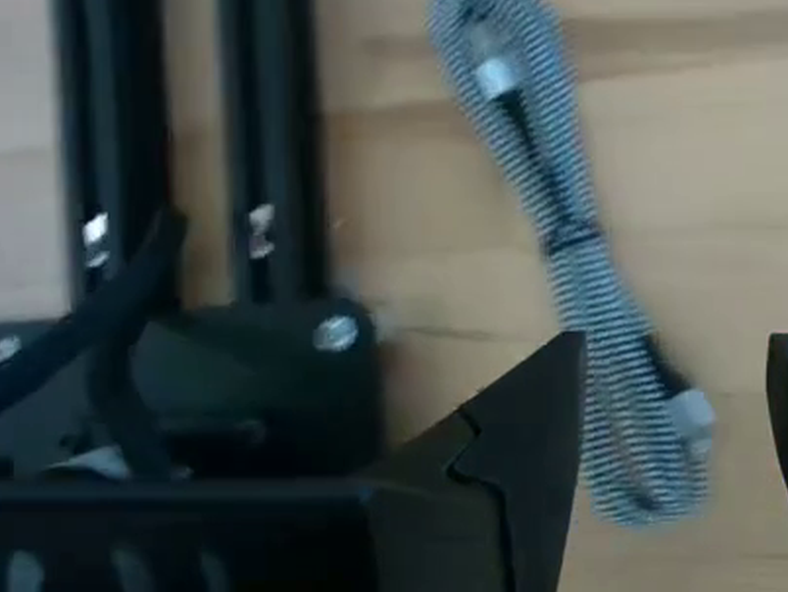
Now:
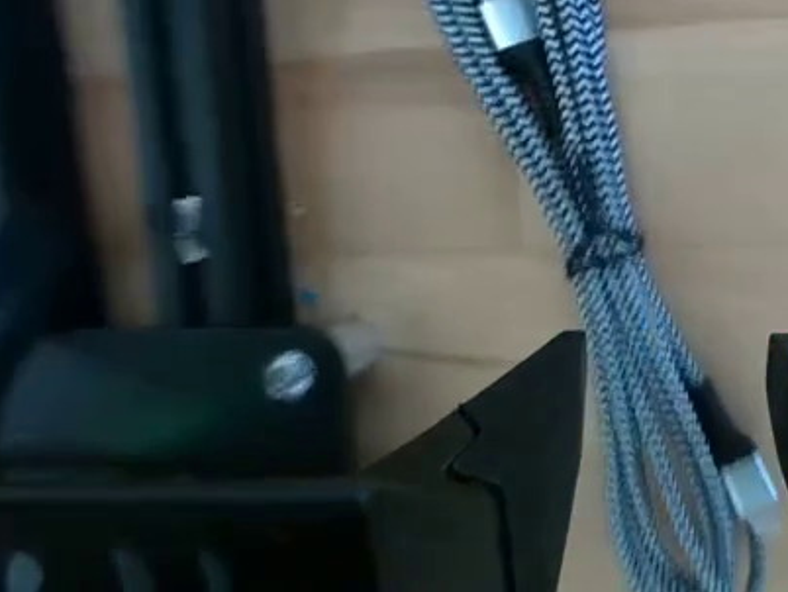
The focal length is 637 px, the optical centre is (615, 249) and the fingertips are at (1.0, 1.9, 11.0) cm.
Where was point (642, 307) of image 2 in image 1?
[603, 278]
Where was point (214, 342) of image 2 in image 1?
[276, 311]
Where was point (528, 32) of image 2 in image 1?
[512, 84]
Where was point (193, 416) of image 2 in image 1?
[264, 363]
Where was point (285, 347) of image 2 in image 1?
[332, 313]
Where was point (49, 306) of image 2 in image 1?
[157, 290]
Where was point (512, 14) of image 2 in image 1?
[501, 72]
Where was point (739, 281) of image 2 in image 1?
[680, 258]
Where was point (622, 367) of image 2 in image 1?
[588, 328]
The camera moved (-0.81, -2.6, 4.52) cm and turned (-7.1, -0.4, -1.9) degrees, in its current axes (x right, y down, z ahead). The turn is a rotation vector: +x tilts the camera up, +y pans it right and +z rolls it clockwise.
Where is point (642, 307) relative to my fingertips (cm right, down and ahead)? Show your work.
Match in image 1: (603, 278)
Lens distortion: small
Without the rotation = (603, 278) rotated by (7.1, 0.4, 1.9) degrees = (608, 199)
Shift in y = 199 - 307 = -108 px
Pixels from centre = 199 - 249 = -50 px
Depth = (focal length × move down - pixels from centre × move ahead) / shift = (637 × (-2.6) - (-50) × 4.52) / (-108) = (-1656.2 - (-226)) / (-108) = -1430.2 / (-108) = 13.2 cm
Right of the camera = (x - centre x) × depth / focal length = (642 - 615) × 13.2 / 637 = 0.6 cm
Down from the camera = (y - centre y) × depth / focal length = (307 - 249) × 13.2 / 637 = 1.2 cm
From the fingertips = (right, down, depth) - fingertips = (0.6, 1.2, 13.2) - (1.0, 1.9, 11.0) = (-0.4, -0.7, 2.2) cm
Is that point where the fingertips would close? no
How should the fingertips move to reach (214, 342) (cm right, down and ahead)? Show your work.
Match in image 1: (276, 311)
Lens distortion: small
Without the rotation = (276, 311) rotated by (7.1, 0.4, 1.9) degrees = (282, 221)
Shift in y = 221 - 342 = -121 px
Pixels from centre = 221 - 249 = -28 px
Depth = (focal length × move down - pixels from centre × move ahead) / shift = (637 × (-2.6) - (-28) × 4.52) / (-121) = (-1656.2 - (-126.56)) / (-121) = -1529.64 / (-121) = 12.6 cm
Right of the camera = (x - centre x) × depth / focal length = (214 - 615) × 12.6 / 637 = -7.9 cm
Down from the camera = (y - centre y) × depth / focal length = (342 - 249) × 12.6 / 637 = 1.8 cm
From the fingertips = (right, down, depth) - fingertips = (-7.9, 1.8, 12.6) - (1.0, 1.9, 11.0) = (-8.9, -0.1, 1.6) cm
Is that point where the fingertips would close? no
